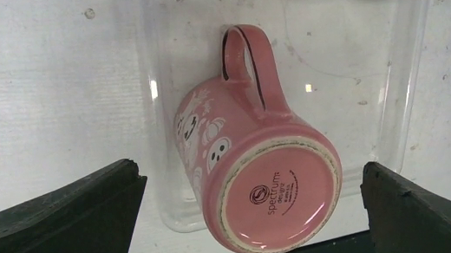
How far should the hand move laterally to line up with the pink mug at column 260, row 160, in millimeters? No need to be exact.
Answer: 4 millimeters to the right
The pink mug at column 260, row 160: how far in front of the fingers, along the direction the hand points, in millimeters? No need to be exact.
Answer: 31 millimeters
